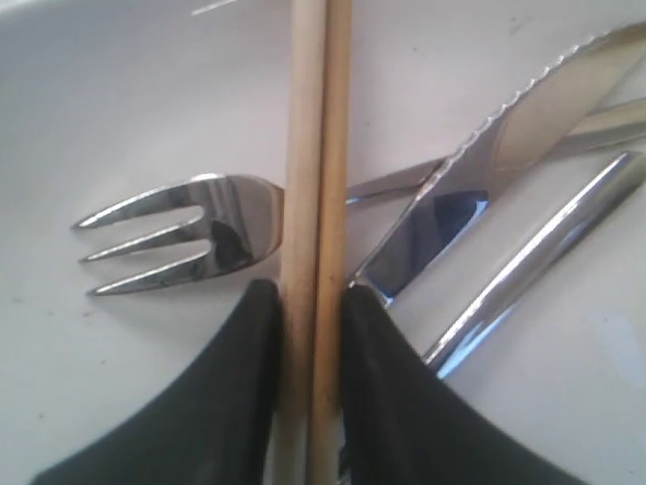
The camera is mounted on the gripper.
pixel of the rounded steel handle:
(545, 247)
the surface at (425, 412) distance from the surface at (117, 158):
110 mm
the surface at (119, 165) ↔ the surface at (414, 392) distance:
104 mm
